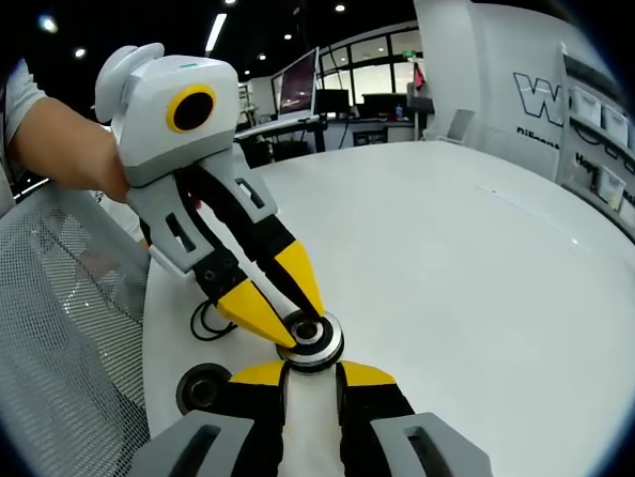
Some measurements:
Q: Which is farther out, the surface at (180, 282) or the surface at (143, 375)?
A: That's the surface at (180, 282).
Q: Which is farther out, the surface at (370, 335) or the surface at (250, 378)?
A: That's the surface at (370, 335).
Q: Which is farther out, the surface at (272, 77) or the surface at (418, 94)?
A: That's the surface at (272, 77).
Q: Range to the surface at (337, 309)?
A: Roughly 16.7 cm from the viewpoint.
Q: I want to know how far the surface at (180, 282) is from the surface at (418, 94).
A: Approximately 257.4 cm.
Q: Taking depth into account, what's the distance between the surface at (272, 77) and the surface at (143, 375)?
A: They're about 569.4 cm apart.
